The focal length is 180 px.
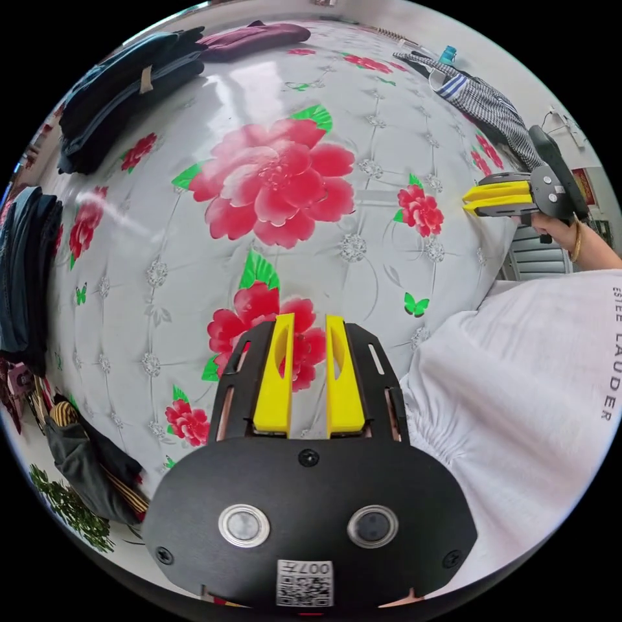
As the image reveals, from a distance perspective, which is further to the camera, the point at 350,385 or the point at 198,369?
the point at 198,369

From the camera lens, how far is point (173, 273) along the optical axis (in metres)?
0.170

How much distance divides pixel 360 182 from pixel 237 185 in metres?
0.147

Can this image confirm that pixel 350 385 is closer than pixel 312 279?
Yes

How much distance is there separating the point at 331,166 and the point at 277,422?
0.832 feet

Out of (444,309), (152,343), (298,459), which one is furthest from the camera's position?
(444,309)

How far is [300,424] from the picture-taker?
200mm

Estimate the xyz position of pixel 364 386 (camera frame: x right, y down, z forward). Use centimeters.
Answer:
(2.3, 3.1, 7.5)

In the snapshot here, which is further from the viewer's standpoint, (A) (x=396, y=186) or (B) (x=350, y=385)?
(A) (x=396, y=186)

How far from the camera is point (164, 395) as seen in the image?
0.181 metres

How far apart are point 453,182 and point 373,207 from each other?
0.188 metres

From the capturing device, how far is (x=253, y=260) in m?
0.181

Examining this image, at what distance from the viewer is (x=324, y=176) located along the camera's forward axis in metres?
0.179

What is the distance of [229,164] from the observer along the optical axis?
0.163 m

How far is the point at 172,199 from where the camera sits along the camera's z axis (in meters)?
0.158

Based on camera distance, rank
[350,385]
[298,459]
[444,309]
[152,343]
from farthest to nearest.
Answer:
1. [444,309]
2. [152,343]
3. [350,385]
4. [298,459]

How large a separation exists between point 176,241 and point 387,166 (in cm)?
28.5

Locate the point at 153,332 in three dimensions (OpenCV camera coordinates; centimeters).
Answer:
(-19.8, 1.9, 17.3)

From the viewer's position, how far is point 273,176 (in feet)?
0.564

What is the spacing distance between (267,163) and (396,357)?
0.931 feet

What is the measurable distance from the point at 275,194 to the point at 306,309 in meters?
0.134

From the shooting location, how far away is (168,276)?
0.554 ft

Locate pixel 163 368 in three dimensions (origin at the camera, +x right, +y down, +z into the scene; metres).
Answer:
(-0.190, 0.067, 0.179)
